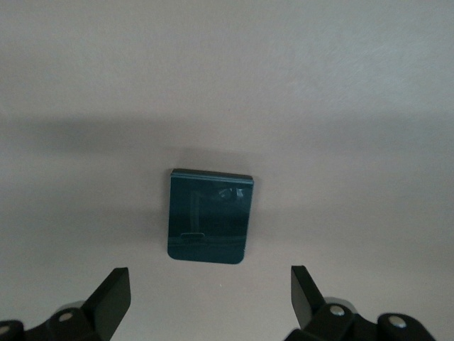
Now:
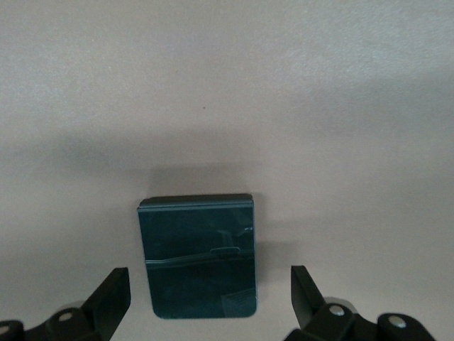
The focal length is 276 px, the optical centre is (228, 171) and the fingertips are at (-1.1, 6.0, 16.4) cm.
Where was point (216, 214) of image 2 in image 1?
[226, 186]
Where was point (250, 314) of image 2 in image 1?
[238, 262]
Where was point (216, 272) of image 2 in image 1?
[218, 228]
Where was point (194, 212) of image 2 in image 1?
[210, 182]
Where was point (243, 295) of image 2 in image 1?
[236, 247]
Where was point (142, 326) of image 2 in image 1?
[156, 262]
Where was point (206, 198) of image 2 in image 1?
[219, 174]
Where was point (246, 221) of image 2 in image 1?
[246, 194]
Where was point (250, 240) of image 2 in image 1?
[247, 208]
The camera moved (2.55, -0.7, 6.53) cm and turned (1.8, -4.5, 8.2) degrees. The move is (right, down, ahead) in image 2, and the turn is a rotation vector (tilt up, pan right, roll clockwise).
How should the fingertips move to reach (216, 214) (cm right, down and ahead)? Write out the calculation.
Match in image 1: (226, 186)
Lens distortion: small
Corrected for the turn = (226, 186) rotated by (-1.8, 4.5, -8.2) degrees = (250, 193)
Disparity in x = 250 − 216 = 34 px
Pixels from centre = 250 − 228 = 22 px
Depth = (focal length × move right − pixels from centre × move ahead) ÷ disparity = (276 × 2.55 − 22 × 6.53) ÷ 34 = (703.8 − 143.66) ÷ 34 = 560.14 ÷ 34 = 16.5 cm
Right of the camera = (x − centre x) × depth ÷ focal length = (216 − 228) × 16.5 ÷ 276 = -0.7 cm
Down from the camera = (y − centre y) × depth ÷ focal length = (214 − 171) × 16.5 ÷ 276 = 2.6 cm
From the fingertips = (right, down, depth) − fingertips = (-0.7, 2.6, 16.5) − (-1.1, 6.0, 16.4) = (0.4, -3.4, 0.1) cm
Between the fingers? no
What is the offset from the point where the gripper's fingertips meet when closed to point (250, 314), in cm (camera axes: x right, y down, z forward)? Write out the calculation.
Match in image 1: (238, 262)
Lens distortion: small
Corrected for the turn = (238, 262) rotated by (-1.8, 4.5, -8.2) degrees = (274, 268)
Disparity in y = 268 − 314 = -46 px
Pixels from centre = 268 − 171 = 97 px
Depth = (focal length × move down − pixels from centre × move ahead) ÷ disparity = (276 × (-0.7) − 97 × 6.53) ÷ (-46) = (-193.2 − 633.41) ÷ (-46) = -826.61 ÷ (-46) = 18.0 cm
Right of the camera = (x − centre x) × depth ÷ focal length = (250 − 228) × 18.0 ÷ 276 = 1.4 cm
Down from the camera = (y − centre y) × depth ÷ focal length = (314 − 171) × 18.0 ÷ 276 = 9.3 cm
From the fingertips = (right, down, depth) − fingertips = (1.4, 9.3, 18.0) − (-1.1, 6.0, 16.4) = (2.5, 3.3, 1.6) cm
Between the fingers? no
